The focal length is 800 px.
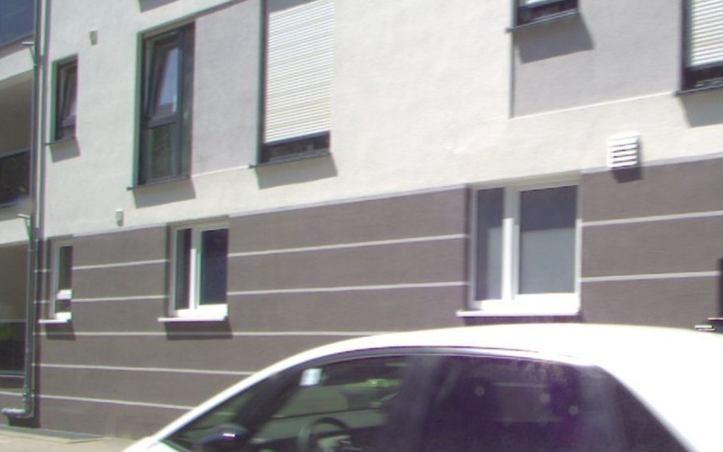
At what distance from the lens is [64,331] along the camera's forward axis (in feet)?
45.8

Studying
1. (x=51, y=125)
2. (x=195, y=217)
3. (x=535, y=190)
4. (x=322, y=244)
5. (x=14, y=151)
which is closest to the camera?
(x=535, y=190)

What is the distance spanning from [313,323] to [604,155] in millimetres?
4228

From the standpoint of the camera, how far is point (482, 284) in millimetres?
8583

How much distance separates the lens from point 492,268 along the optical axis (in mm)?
8398

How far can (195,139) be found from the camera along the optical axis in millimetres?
12025

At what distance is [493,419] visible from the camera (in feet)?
9.45

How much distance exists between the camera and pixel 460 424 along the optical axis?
300cm

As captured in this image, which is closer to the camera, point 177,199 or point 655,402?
point 655,402

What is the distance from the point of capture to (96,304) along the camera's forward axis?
13.5m

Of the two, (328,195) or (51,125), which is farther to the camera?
(51,125)

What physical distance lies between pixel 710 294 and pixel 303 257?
5263mm

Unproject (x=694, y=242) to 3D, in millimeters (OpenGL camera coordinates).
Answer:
(2955, -113, -6762)

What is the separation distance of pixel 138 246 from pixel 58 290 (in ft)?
8.45

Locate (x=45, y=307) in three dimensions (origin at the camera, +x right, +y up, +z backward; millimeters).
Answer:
(-5102, -1364, -14454)

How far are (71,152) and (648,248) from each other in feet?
34.0

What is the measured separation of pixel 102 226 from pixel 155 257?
59.3 inches

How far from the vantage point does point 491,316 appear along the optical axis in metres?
8.09

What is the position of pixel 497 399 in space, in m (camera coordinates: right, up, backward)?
(0.48, -0.59, -2.77)

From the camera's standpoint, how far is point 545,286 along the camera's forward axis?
7.98 metres

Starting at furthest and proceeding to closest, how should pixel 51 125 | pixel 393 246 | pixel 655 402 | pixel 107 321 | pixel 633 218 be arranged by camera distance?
pixel 51 125 > pixel 107 321 > pixel 393 246 > pixel 633 218 > pixel 655 402

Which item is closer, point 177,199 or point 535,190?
point 535,190

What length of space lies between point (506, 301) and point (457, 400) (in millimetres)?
5516
